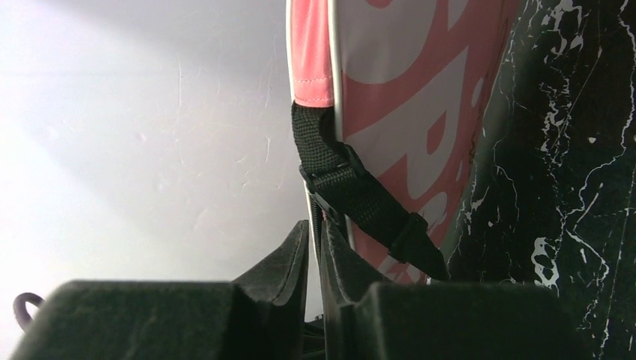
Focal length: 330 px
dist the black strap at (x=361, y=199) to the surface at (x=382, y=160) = 3.0 cm
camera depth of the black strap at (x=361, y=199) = 13.9 cm
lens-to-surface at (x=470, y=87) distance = 21.4 cm
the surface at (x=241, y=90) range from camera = 73.8 cm
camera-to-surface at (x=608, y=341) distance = 23.9 cm
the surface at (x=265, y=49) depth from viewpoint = 73.7 cm
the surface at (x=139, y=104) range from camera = 68.2 cm
